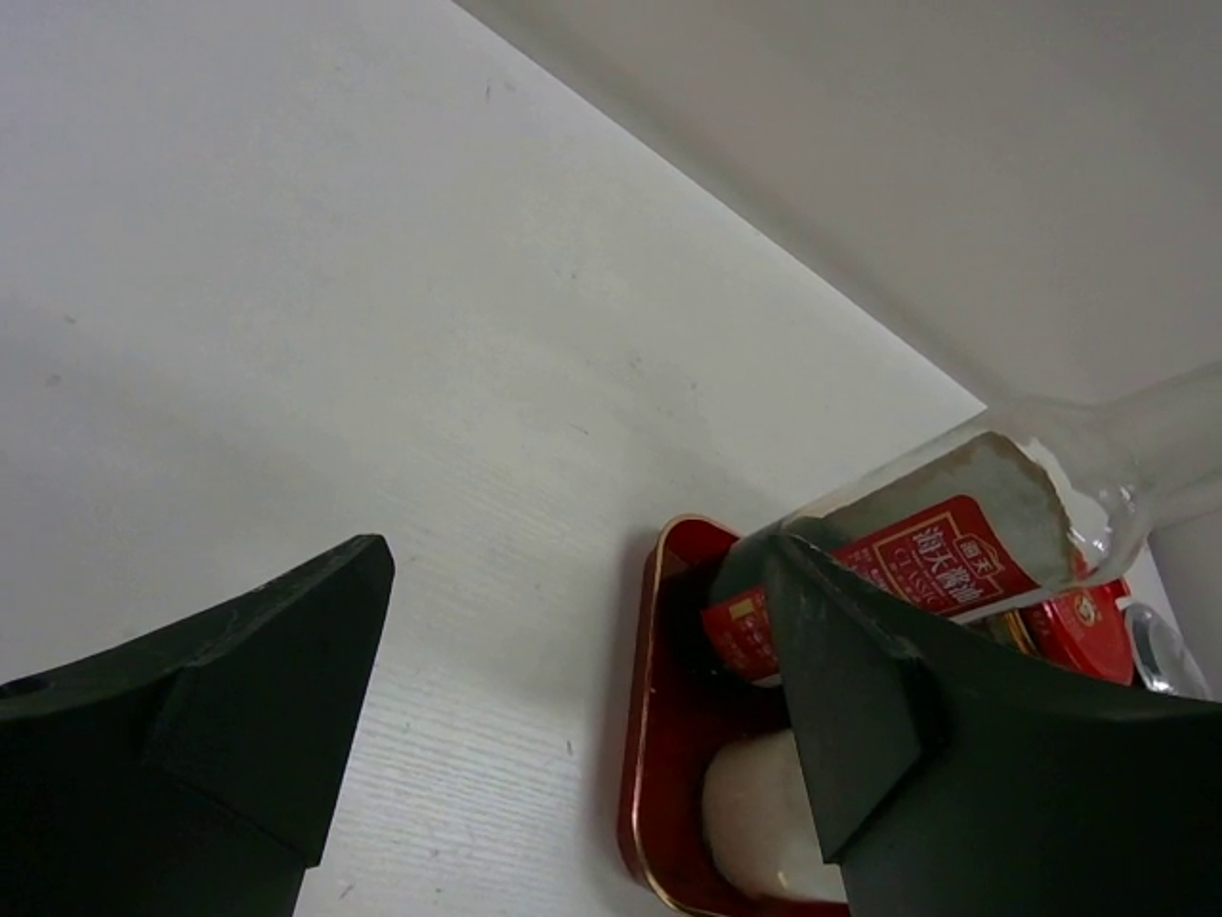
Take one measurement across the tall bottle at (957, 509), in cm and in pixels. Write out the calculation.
Real size ≈ 5.9 cm
Endpoints: (936, 439), (989, 612)
Size in the image = √((989 - 936)² + (612 - 439)²) = 181 px
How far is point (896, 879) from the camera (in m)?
0.085
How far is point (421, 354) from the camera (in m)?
0.327
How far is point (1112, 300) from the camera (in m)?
0.614
